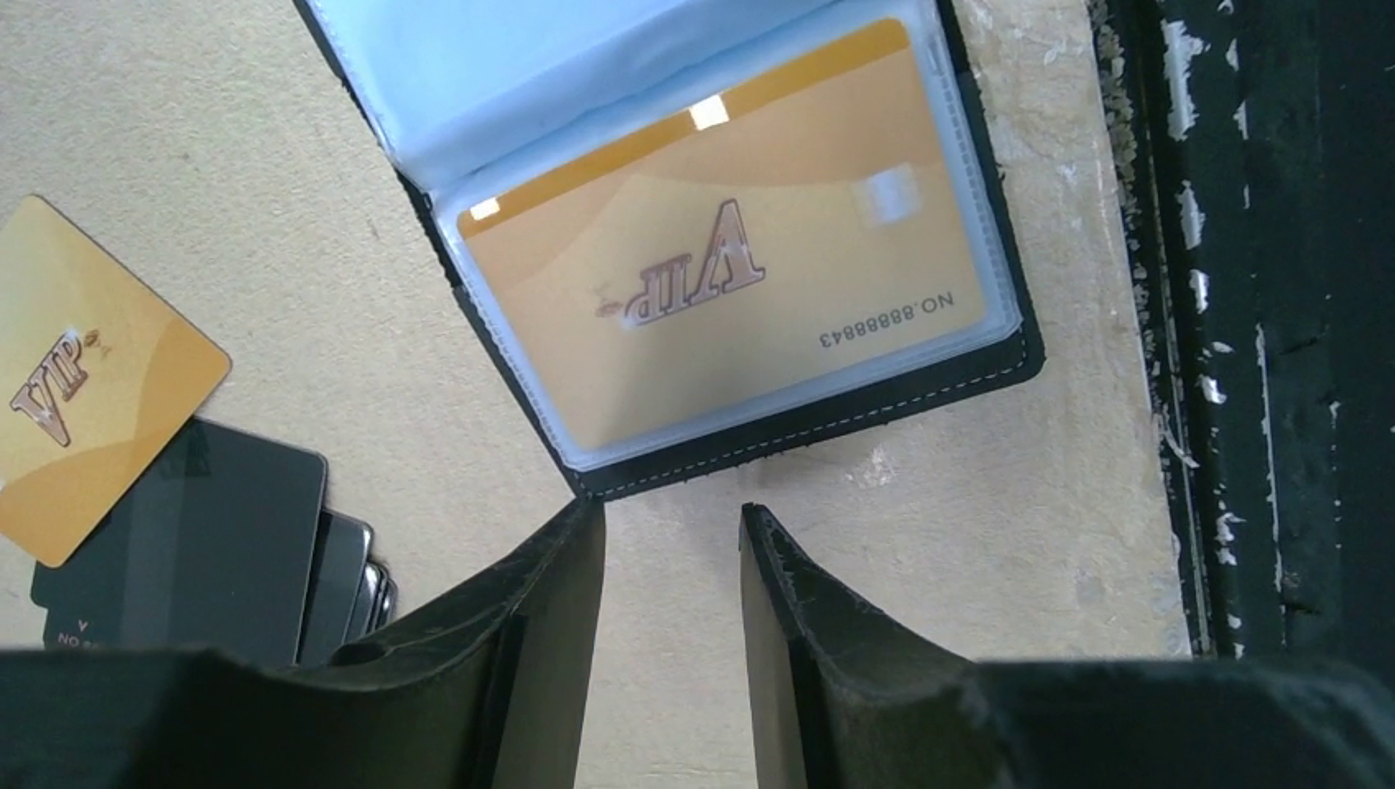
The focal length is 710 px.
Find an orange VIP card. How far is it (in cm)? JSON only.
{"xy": [114, 369], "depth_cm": 16.7}
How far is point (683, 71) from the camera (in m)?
0.117
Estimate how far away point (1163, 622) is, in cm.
16.0
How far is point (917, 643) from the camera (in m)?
0.078
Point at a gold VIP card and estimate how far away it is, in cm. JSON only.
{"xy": [724, 263], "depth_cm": 12.9}
